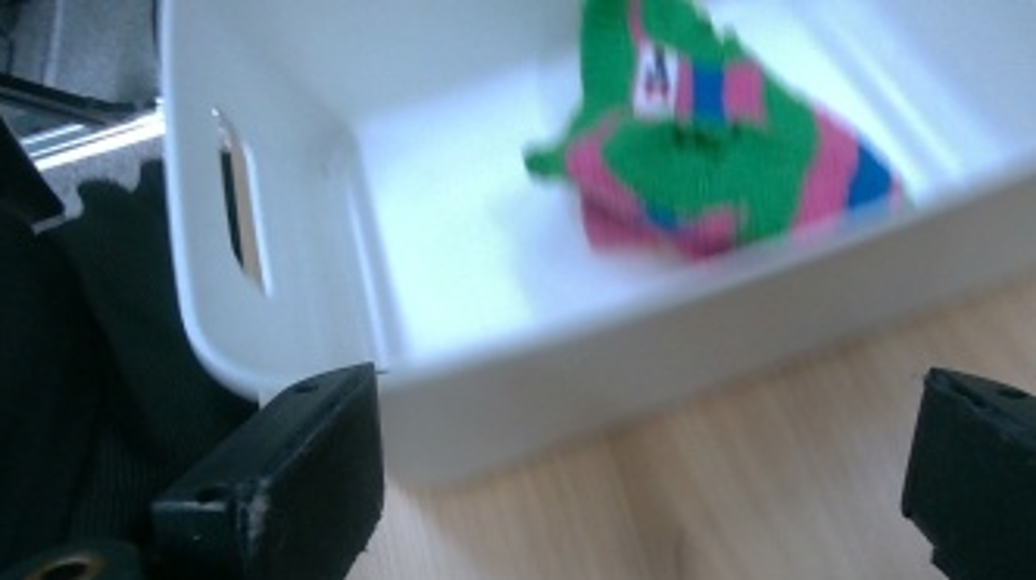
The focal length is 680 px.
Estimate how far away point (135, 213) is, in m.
0.31
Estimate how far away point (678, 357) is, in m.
0.19
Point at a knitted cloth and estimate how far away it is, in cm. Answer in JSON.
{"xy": [706, 163], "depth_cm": 21.1}
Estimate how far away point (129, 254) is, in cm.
29.6
